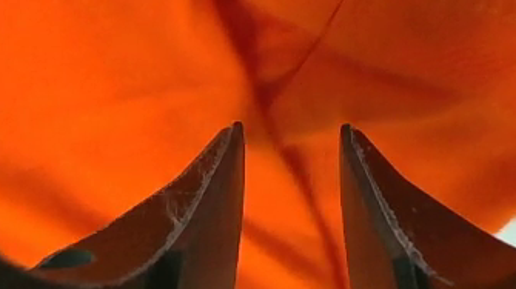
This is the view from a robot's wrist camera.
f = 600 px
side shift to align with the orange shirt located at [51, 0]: Left 2.6in
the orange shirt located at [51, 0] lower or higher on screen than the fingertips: Higher
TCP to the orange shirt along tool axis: 1.5in
